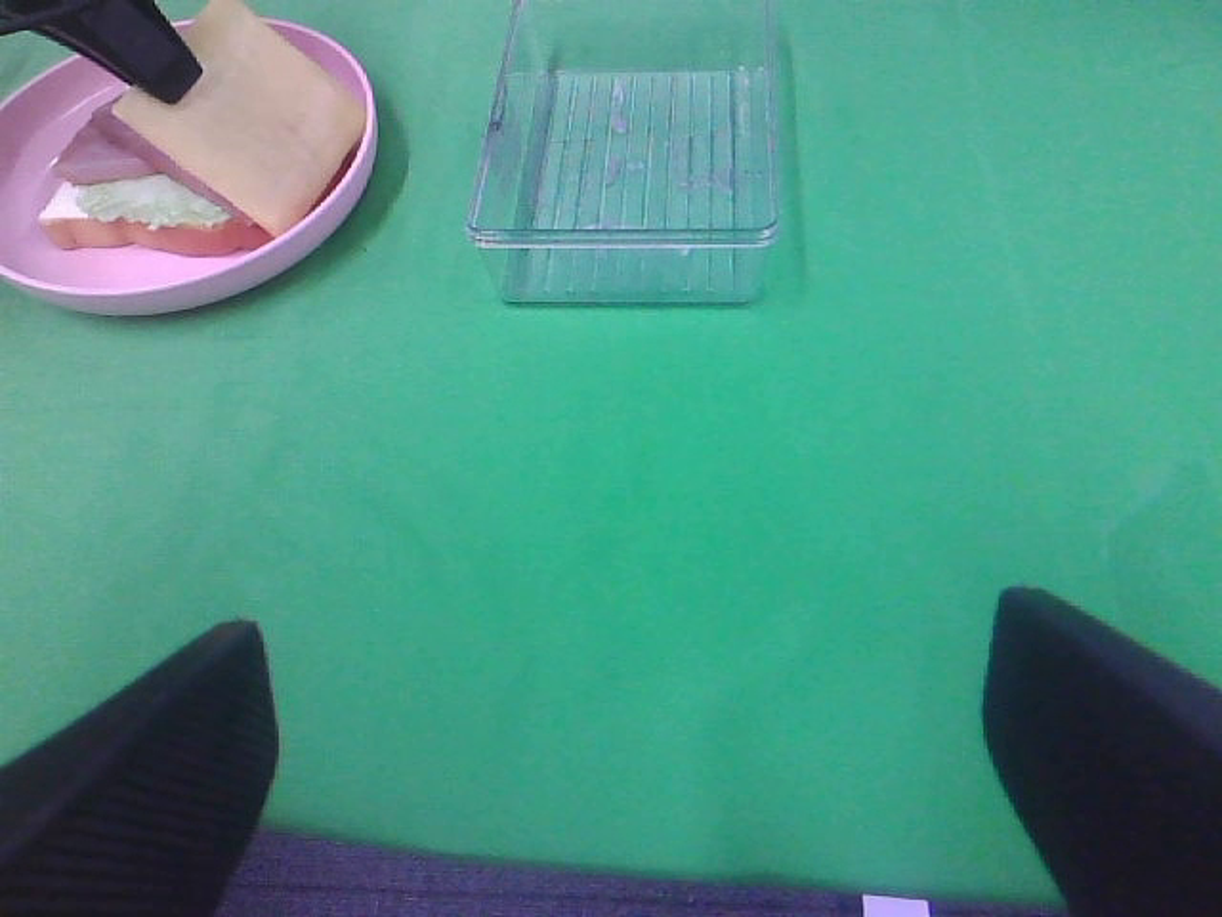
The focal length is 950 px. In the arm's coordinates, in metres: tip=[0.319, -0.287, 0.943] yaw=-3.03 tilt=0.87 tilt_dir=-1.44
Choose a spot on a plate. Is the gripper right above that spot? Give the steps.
Plate: pixel (104, 281)
Spot straight below the gripper: (609, 841)
Error right in the picture ≈ -0.234 m
Error up in the picture ≈ 0.247 m
Picture right, in the arm's axes = (cos(yaw), sin(yaw)) = (cos(-3.03), sin(-3.03)) = (-0.994, -0.111)
Picture up, in the arm's axes = (-sin(yaw), cos(yaw)) = (0.111, -0.994)
Move = error right × picture right + error up × picture up = -0.234 × (-0.994, -0.111) + 0.247 × (0.111, -0.994) = (0.260, -0.220) m
New position = tip + move = (0.319, -0.287) + (0.260, -0.220) = (0.579, -0.507) m
Length of the move = √(0.260² + (-0.220)²) = 0.341 m
Lined up (within 0.02 m)? 0.341 ≥ 0.02, so no
